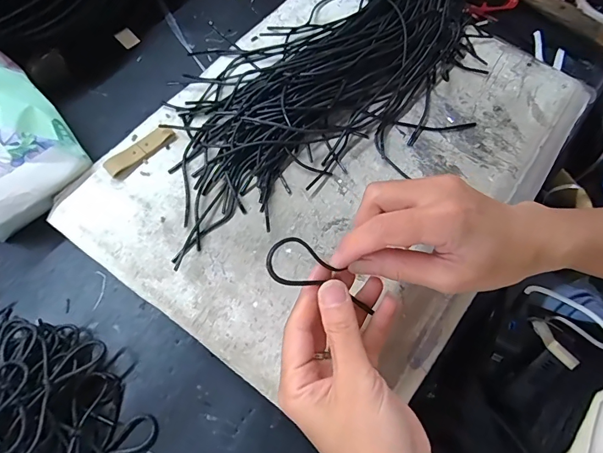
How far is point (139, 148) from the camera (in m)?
0.332
